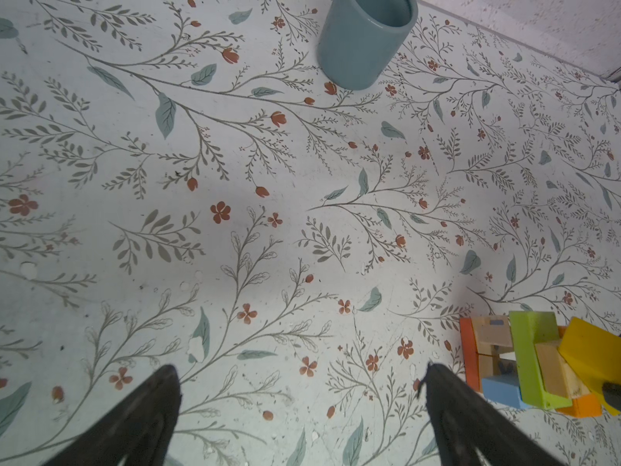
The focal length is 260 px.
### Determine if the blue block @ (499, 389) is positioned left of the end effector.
No.

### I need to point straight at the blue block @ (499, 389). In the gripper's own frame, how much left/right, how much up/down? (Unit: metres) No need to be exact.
0.15 metres to the right, then 0.11 metres down.

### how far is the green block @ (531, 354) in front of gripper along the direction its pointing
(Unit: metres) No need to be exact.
0.07 metres.

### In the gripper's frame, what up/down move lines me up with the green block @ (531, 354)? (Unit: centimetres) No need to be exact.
7 centimetres down.

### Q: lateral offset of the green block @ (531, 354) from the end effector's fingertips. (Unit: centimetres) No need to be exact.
16 centimetres to the right.

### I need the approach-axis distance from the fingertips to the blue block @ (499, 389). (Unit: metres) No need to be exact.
0.07 metres.

